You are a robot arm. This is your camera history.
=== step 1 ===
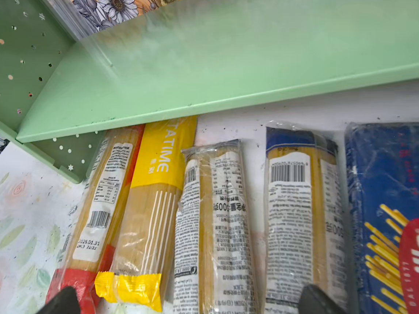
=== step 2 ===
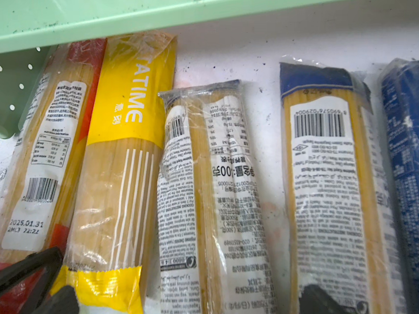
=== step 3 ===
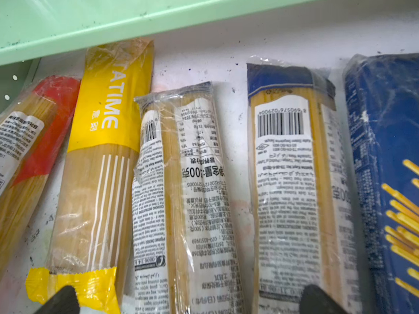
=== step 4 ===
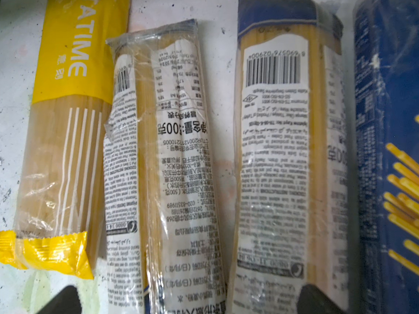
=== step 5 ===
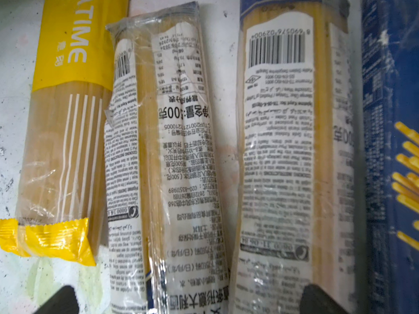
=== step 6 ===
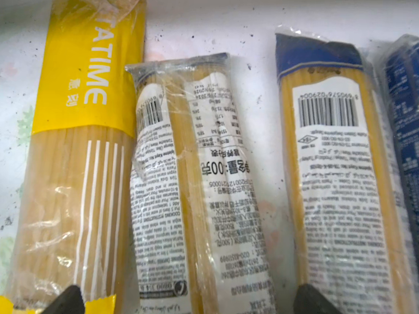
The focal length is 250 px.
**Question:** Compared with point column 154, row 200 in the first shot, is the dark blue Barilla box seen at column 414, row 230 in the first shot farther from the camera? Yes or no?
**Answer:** no

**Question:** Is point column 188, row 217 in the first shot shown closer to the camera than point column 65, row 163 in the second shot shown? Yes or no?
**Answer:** no

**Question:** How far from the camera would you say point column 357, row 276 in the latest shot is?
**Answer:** 12.4 cm

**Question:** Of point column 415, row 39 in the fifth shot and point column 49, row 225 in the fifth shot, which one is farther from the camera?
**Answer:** point column 49, row 225 in the fifth shot

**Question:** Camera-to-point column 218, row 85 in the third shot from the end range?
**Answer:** 20.1 cm

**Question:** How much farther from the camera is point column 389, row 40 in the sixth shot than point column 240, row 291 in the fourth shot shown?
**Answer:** 7.7 cm

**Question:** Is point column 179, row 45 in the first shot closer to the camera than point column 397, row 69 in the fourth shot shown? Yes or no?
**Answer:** no

